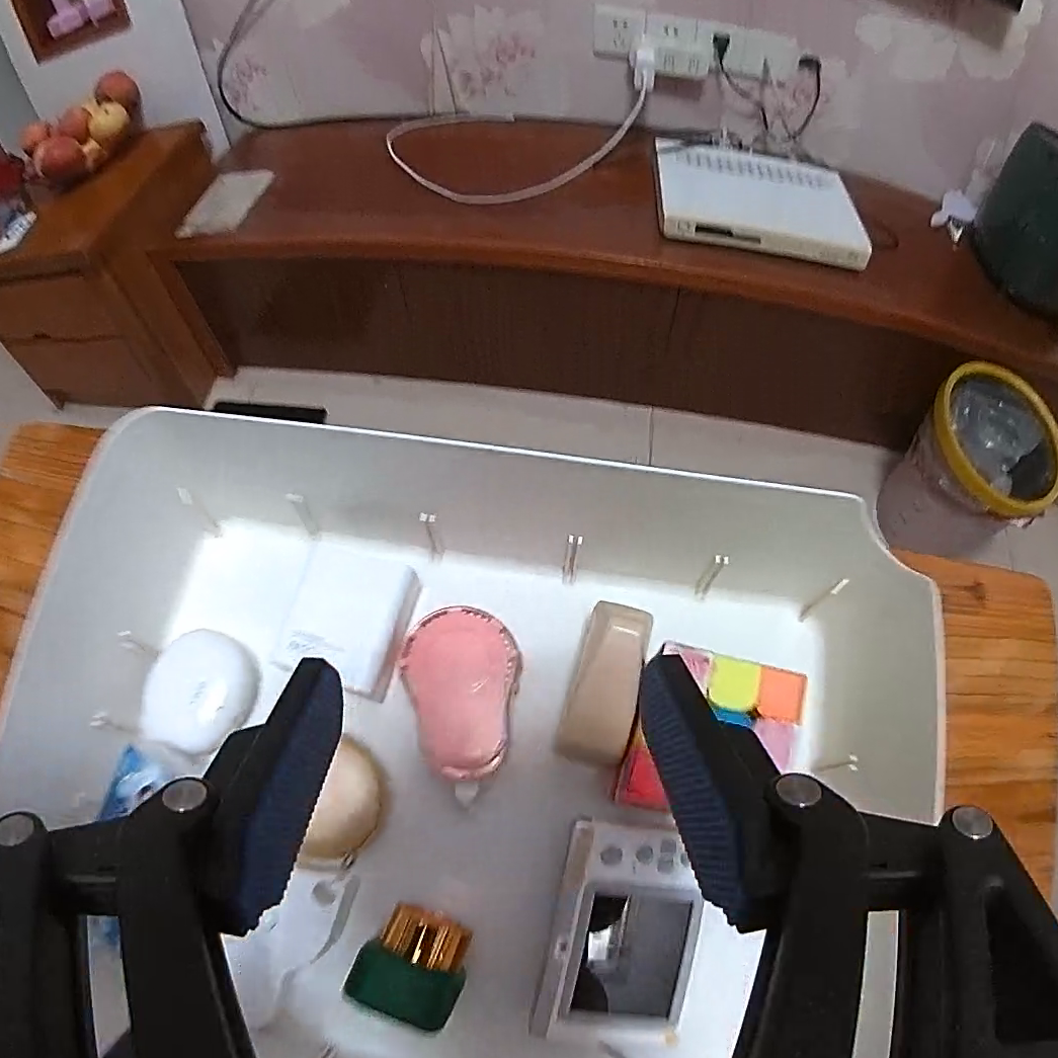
Q: What distance separates the pink case from the camera? Give it in centimetres. Round it. Answer in JSON.
A: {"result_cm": 23}
Q: Hey, how wide's the pink case? Give it in centimetres. Round it. Answer in JSON.
A: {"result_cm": 4}
Q: How far does the tan block @ <606, 684> sit from the colour cube @ <748, 689>? Give it in centimetres. Round it. Answer in JSON.
A: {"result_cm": 5}
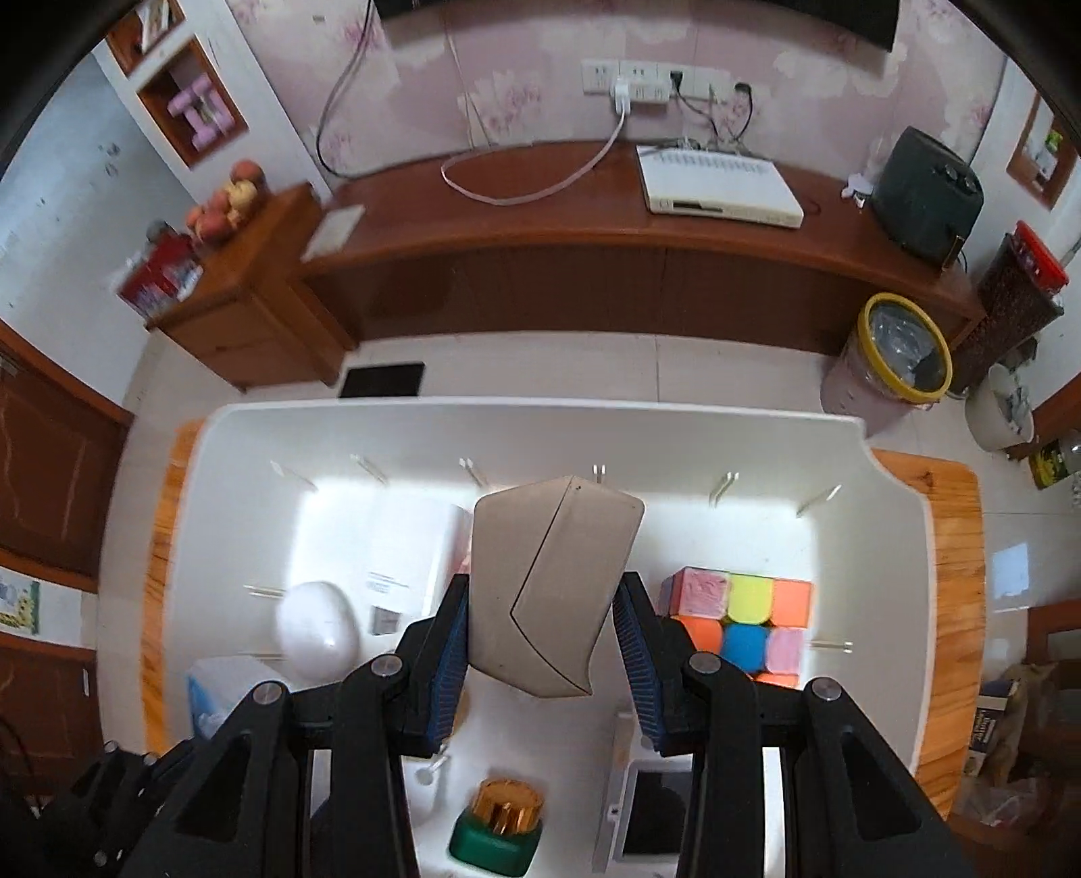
Q: What distance separates the white bin @ <217, 486> from the camera? Give it in centimetres. Round it. Answer in JSON.
A: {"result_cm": 16}
Q: How far does the white router @ <717, 183> sit from the long wooden cabinet @ <575, 223>? Give it in centimetres. Round it. Answer in JSON.
A: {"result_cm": 30}
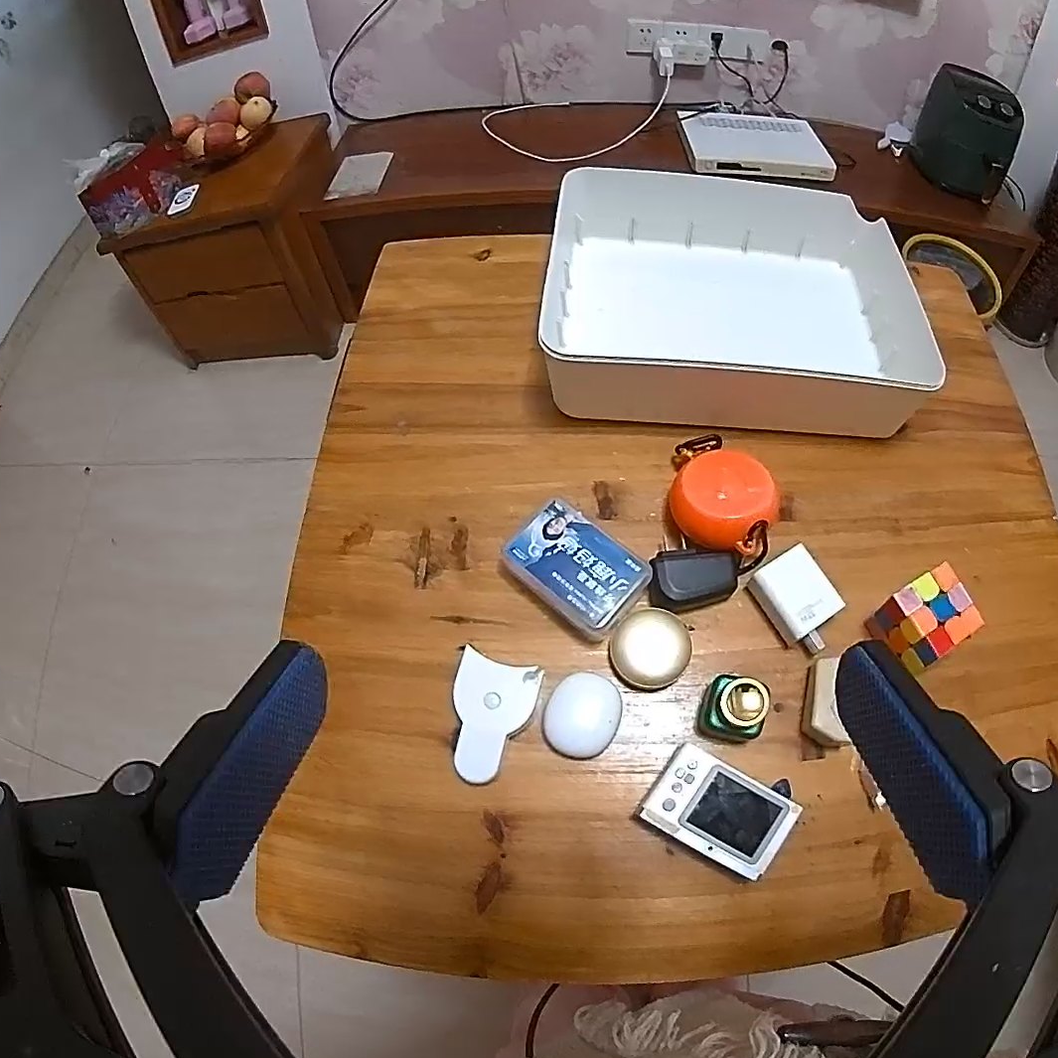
Q: What distance separates the gold cap from the camera? Give it in centimetres. Round it. Answer in JSON.
A: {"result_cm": 33}
Q: How far does the colour cube @ <925, 614> sit from the white charger @ <794, 591>? Give it in centimetres. Round it. Answer in JSON.
A: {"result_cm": 9}
